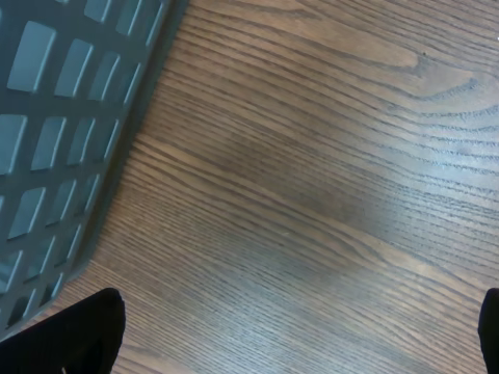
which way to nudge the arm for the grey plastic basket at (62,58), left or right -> For the grey plastic basket at (62,58), it's left.
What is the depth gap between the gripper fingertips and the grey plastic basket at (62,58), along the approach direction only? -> I'd say 8.1 centimetres.
